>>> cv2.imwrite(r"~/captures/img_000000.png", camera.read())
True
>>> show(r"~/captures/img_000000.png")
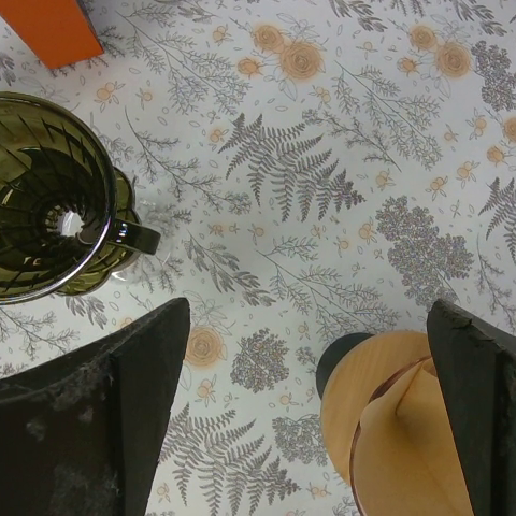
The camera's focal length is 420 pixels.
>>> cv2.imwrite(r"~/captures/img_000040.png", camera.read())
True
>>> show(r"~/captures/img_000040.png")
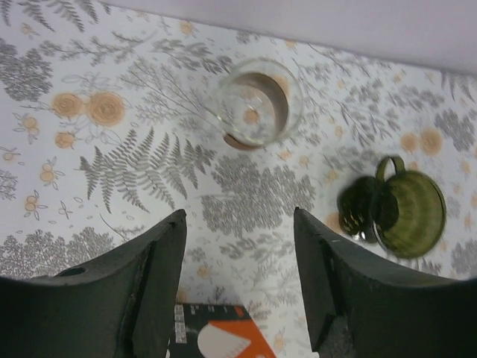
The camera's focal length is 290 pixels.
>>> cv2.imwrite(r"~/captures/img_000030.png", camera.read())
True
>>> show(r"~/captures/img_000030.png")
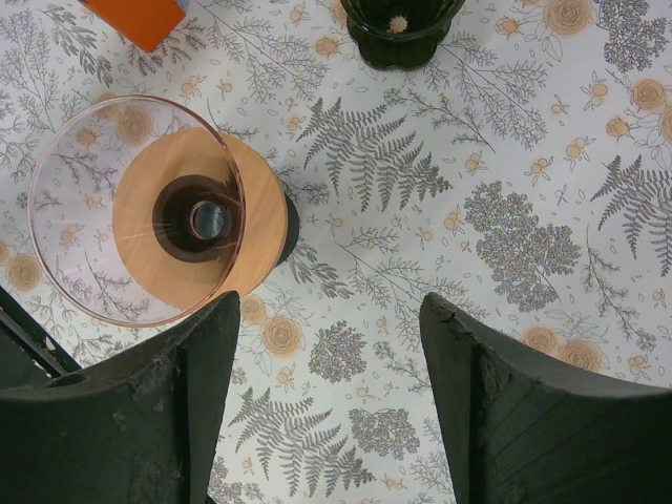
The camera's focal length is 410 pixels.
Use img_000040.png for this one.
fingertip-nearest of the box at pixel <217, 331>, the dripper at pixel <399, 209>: the box
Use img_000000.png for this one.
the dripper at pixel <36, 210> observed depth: 26.8cm
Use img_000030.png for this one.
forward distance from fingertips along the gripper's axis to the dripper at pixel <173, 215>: 11.8cm
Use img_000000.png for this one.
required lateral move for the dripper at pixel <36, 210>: left
